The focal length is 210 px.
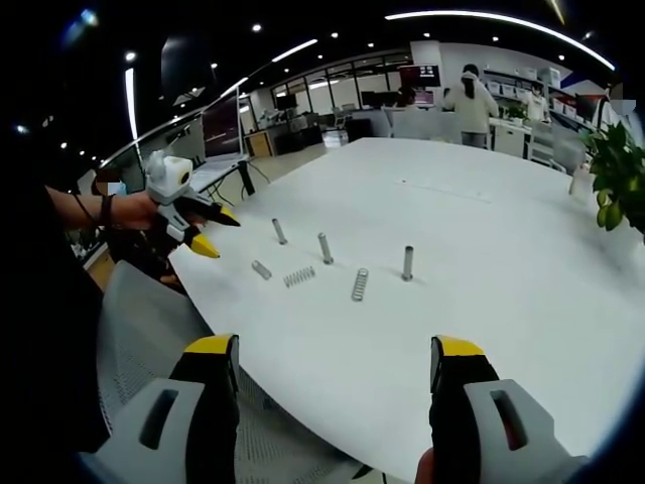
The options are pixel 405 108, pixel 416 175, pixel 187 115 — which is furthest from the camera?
pixel 187 115

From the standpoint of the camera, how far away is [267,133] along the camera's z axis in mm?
4459

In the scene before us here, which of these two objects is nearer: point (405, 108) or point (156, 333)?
point (156, 333)

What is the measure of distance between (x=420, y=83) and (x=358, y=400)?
11.841ft

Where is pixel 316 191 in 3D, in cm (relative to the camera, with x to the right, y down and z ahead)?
(-4.0, -16.7, 62.7)

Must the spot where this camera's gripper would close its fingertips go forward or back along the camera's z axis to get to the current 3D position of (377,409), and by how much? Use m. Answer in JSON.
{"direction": "forward", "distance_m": 0.046}

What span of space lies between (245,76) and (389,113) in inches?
183.00

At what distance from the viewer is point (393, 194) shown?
0.521 metres

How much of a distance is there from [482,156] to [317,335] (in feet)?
3.064

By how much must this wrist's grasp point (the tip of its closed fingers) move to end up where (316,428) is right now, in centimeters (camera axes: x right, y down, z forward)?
(-1.8, 13.0, 3.9)

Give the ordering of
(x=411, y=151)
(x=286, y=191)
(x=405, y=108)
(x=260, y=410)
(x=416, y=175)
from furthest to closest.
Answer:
1. (x=405, y=108)
2. (x=411, y=151)
3. (x=286, y=191)
4. (x=416, y=175)
5. (x=260, y=410)

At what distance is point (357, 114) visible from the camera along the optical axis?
4280mm

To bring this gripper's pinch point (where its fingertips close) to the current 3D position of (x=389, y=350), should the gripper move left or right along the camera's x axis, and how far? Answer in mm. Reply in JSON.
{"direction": "right", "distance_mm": 66}

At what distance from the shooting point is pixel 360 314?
27.5cm

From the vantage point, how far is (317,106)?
201.68 inches

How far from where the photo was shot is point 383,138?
43.15 inches

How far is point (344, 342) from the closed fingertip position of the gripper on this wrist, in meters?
0.134

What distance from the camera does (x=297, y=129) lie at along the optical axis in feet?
15.898

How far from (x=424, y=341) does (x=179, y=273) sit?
538 mm

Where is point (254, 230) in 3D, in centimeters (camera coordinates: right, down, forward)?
(-19.2, -4.1, 51.5)

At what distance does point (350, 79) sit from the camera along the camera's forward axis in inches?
179.19

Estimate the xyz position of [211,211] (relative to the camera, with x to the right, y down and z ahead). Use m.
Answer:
(-0.209, -0.062, 0.329)

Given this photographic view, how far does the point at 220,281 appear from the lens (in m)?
0.383

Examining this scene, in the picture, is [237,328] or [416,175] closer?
[237,328]

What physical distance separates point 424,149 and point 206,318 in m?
0.992

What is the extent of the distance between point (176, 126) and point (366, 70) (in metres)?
5.524
